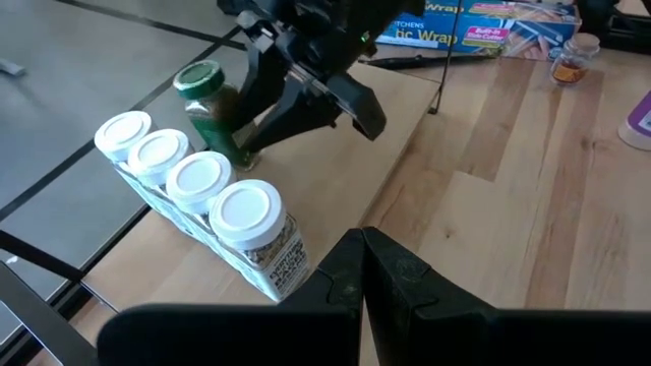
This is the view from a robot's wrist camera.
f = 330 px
### Sorting the green lid and the white-capped jar seen at <254, 227> by pixel row counted from the top, largest first, which ends up first in the list: the green lid or the white-capped jar seen at <254, 227>?
The white-capped jar.

### For the green lid to come late in a sideways sweep across the picture, which side should the sweep start on, left or right?
Right.

### If the white-capped jar seen at <254, 227> gets picked up only if it is not closer to the camera than the green lid, does the white-capped jar seen at <254, 227> get picked up?
No.

